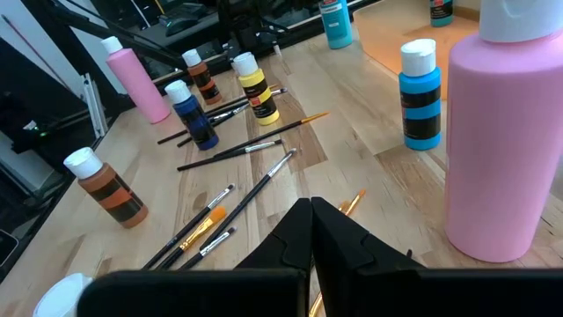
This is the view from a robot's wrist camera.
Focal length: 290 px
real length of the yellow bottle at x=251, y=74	10 cm
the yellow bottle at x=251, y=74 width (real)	3 cm
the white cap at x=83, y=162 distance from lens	28 cm
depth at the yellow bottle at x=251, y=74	37 cm
